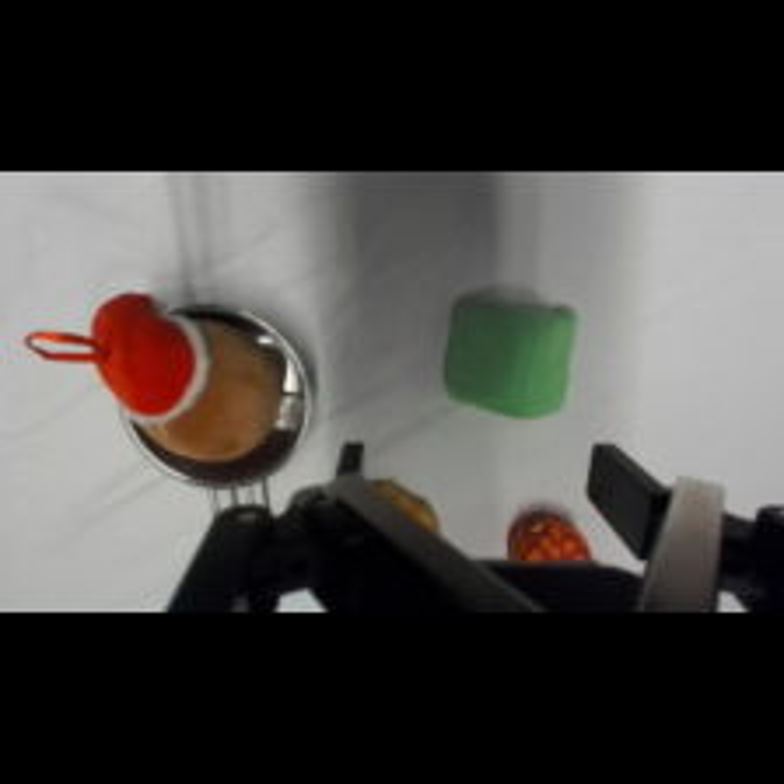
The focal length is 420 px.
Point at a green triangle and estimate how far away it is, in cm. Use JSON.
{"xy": [509, 355], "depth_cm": 30.1}
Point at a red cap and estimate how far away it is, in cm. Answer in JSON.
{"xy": [145, 351], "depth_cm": 23.0}
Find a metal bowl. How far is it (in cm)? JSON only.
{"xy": [295, 400], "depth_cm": 32.4}
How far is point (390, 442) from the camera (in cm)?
35.5
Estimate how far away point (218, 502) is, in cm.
36.1
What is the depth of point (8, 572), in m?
0.369
